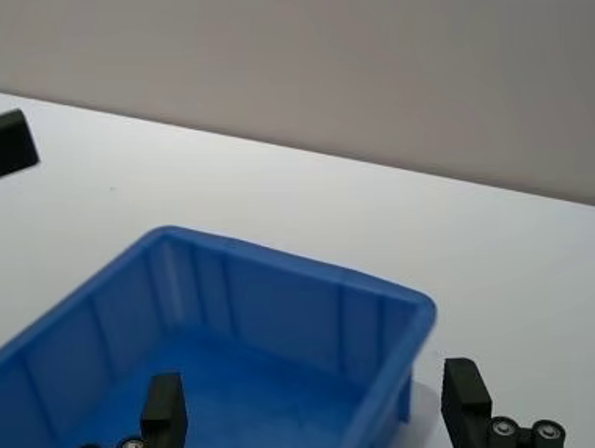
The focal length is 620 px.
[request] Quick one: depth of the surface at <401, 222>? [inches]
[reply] Its depth is about 19.1 inches.
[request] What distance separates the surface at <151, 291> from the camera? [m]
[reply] It's about 0.370 metres away.
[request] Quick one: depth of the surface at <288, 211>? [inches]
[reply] Close to 19.9 inches.
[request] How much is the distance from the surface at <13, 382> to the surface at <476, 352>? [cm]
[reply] Around 25.4 centimetres.
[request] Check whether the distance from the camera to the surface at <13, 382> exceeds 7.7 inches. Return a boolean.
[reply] true
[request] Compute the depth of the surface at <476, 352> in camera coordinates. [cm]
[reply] Somewhere near 37.0 centimetres.
